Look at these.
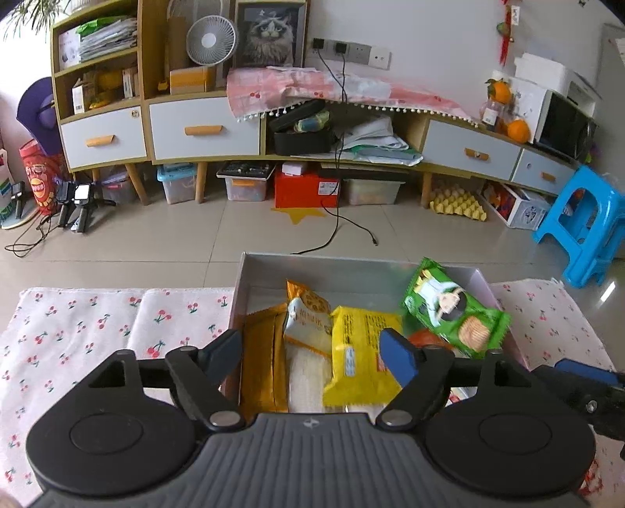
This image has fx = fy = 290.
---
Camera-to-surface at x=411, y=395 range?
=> 6.9 centimetres.
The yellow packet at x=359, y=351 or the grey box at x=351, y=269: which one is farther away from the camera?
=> The grey box.
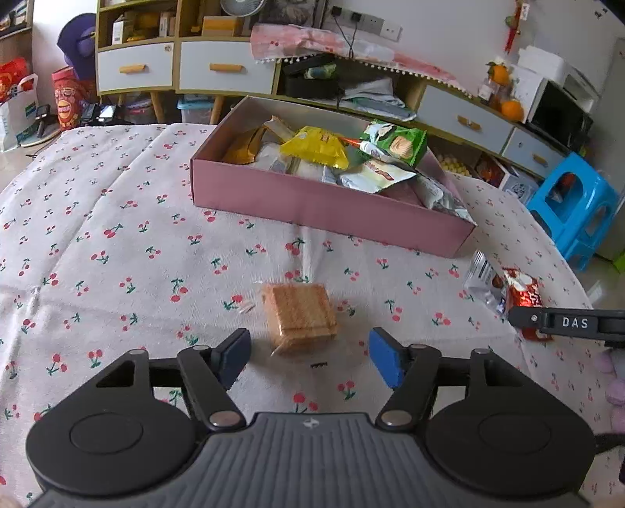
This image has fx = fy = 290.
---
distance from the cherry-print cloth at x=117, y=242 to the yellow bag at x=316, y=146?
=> 19.6 centimetres.
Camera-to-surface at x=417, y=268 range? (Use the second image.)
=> 24.2 centimetres.
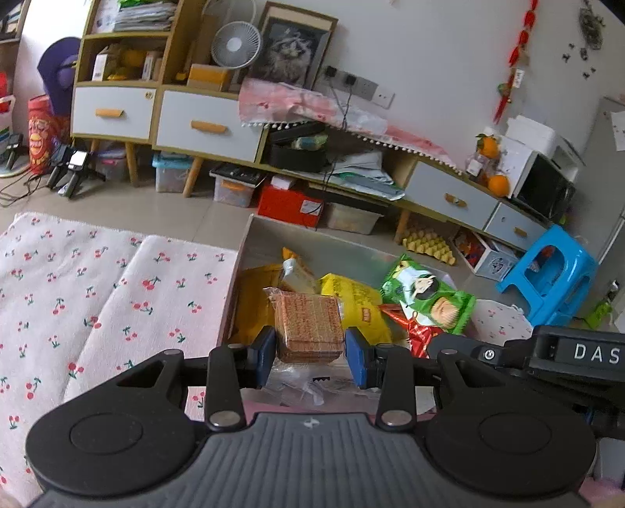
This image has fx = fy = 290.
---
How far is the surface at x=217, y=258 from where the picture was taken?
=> 28.9 centimetres.
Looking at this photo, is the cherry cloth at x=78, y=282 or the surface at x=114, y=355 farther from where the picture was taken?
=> The cherry cloth at x=78, y=282.
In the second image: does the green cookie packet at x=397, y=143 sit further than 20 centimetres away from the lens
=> Yes.
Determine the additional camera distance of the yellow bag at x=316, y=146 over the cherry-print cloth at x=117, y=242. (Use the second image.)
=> 7.1 centimetres.
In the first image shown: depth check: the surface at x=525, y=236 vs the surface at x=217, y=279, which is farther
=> The surface at x=525, y=236.
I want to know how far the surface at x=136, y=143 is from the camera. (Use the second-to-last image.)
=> 30.1 centimetres.
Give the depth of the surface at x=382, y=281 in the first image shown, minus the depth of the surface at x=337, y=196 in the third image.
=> -74.6 centimetres.
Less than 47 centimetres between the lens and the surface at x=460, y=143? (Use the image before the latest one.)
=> No.
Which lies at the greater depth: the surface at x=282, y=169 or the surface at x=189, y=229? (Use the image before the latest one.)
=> The surface at x=282, y=169.
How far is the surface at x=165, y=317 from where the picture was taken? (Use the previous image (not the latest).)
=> 16.1 centimetres.
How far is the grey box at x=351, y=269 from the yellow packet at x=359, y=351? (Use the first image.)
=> 9.8 centimetres.
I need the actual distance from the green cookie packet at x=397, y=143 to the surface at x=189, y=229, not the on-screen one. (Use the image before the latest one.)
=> 22.7 centimetres.
